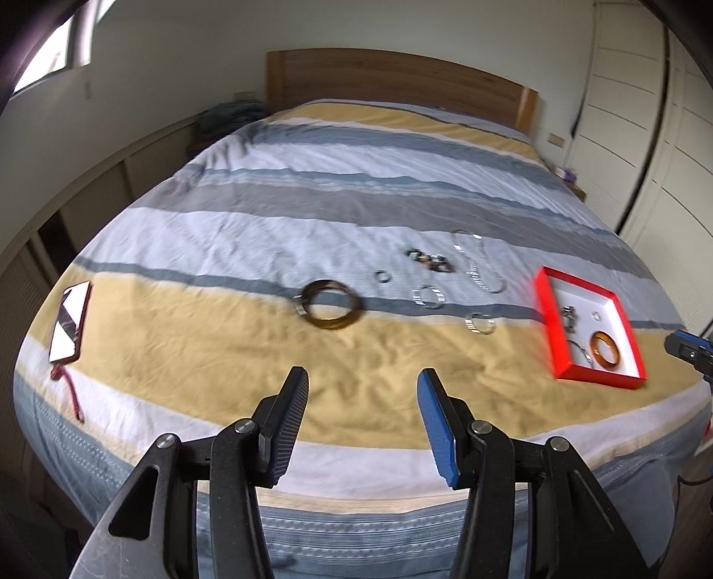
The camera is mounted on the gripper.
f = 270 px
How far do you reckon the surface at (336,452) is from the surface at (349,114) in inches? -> 57.3 inches
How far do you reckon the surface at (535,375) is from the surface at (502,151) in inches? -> 54.1 inches
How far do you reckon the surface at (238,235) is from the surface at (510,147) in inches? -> 59.8 inches
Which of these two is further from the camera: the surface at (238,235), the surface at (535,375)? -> the surface at (238,235)
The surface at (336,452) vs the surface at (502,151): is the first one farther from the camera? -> no
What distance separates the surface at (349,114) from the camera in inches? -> 46.1 inches
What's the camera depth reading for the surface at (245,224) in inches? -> 17.6 inches
